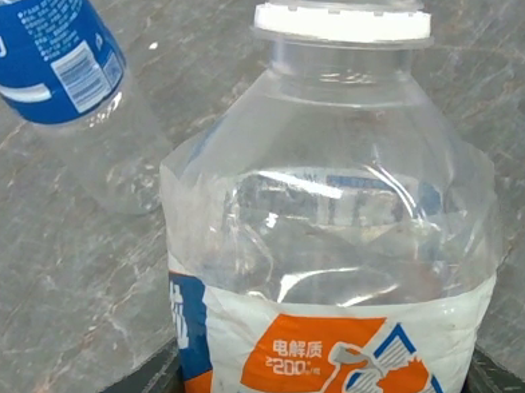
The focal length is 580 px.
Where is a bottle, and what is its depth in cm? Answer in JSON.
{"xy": [16, 15], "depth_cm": 25.4}
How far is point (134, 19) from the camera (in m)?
0.491
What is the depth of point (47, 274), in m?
0.385
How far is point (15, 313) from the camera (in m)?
0.375
